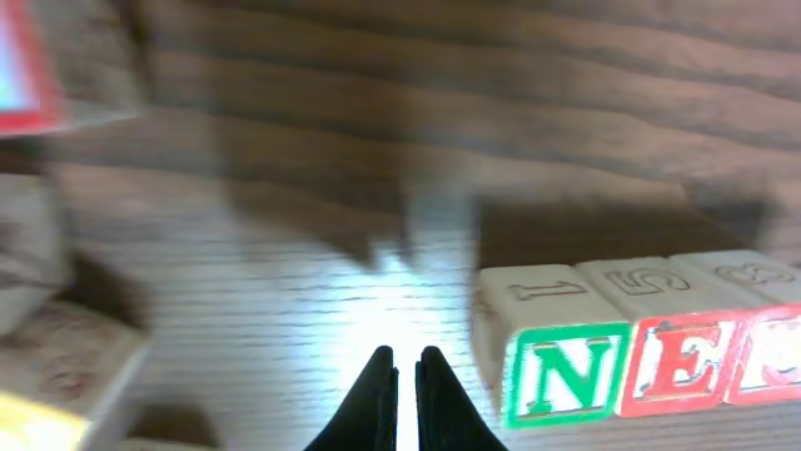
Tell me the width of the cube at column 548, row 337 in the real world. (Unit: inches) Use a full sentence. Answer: To fit around the cube at column 548, row 337, the fingers should spread 1.6in.
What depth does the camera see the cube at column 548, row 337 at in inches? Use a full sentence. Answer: The cube at column 548, row 337 has a depth from the camera of 3.6in.
